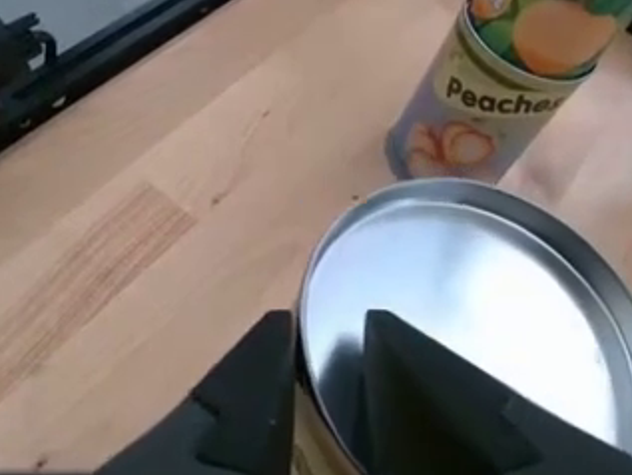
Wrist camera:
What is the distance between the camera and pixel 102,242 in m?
0.298 meters or so.
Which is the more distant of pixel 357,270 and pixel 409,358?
Pixel 357,270.
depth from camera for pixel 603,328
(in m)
I'd say 0.120 meters.
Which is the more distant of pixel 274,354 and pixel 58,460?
Pixel 58,460, by depth.
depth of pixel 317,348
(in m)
Looks like 0.100 meters.
